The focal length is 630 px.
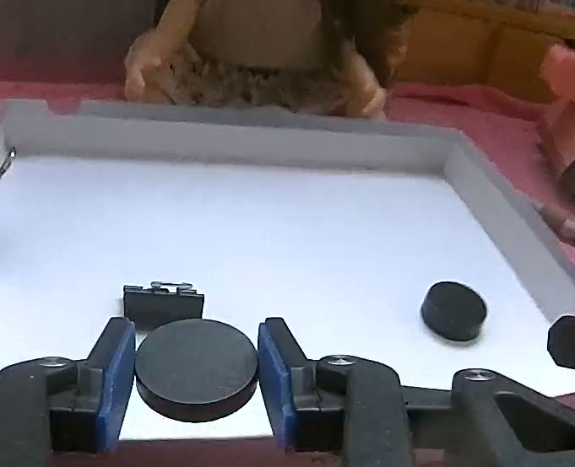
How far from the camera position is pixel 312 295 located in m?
0.31

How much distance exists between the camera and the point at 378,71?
46.7cm

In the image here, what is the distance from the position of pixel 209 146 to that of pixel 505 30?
0.34 meters

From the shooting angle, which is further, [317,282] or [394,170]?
[394,170]

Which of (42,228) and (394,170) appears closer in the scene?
(42,228)

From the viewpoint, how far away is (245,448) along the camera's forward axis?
196 mm

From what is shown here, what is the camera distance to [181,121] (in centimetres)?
37.1

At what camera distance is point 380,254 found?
13.70 inches

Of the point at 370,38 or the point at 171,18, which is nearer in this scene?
the point at 171,18

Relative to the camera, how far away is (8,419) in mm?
79

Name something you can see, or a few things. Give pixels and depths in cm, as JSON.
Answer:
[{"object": "white tray floor", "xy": [246, 224], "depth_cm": 34.3}]

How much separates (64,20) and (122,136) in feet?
0.50

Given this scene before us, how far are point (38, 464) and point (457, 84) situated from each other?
1.877 feet

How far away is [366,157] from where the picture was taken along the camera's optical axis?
16.32 inches

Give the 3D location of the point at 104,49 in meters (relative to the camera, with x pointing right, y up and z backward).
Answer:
(-0.142, 0.144, -0.463)

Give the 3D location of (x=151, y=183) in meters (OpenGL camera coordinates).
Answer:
(-0.078, 0.029, -0.356)

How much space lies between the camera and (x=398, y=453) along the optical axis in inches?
3.07

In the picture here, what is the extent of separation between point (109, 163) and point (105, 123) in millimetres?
24
